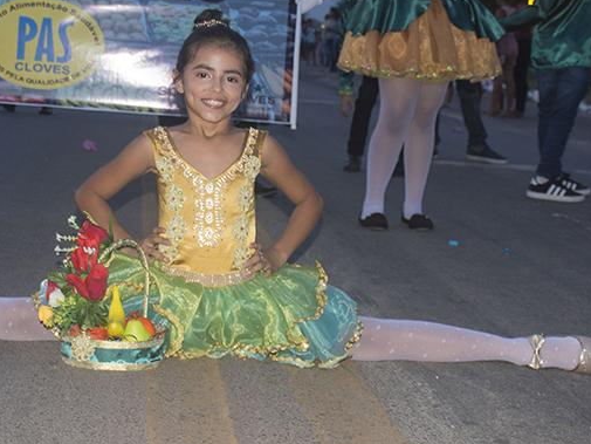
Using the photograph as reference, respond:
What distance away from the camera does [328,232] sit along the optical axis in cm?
801

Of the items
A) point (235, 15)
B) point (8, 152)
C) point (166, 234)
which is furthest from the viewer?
point (8, 152)

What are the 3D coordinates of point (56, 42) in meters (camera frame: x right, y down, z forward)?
(-1.45, -1.09, 7.66)

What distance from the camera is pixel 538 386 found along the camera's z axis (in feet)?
16.0

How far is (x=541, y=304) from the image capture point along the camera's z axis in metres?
6.34

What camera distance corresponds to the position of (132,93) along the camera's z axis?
25.5 feet

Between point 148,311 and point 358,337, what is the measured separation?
2.68 ft

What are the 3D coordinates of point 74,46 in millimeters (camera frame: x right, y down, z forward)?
(-1350, -1072, 7684)

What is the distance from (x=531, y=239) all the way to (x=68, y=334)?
442 centimetres

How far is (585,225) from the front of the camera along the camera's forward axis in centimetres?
904

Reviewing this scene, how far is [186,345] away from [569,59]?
6.17 metres

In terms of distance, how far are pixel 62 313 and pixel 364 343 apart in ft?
3.97

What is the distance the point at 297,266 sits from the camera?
5057 mm

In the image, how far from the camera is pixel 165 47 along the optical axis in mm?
7856

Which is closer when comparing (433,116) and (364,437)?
(364,437)

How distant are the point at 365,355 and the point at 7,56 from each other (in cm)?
363

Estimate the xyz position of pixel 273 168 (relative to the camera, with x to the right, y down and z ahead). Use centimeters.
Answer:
(-9, -22, 515)

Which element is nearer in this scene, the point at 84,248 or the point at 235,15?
the point at 84,248

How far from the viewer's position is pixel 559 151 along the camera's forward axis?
1028 cm

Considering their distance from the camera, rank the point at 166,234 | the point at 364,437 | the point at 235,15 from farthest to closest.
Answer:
the point at 235,15, the point at 166,234, the point at 364,437

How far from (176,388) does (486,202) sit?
5.80 m

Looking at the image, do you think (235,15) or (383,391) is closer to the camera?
(383,391)

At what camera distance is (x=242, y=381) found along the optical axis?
471 centimetres
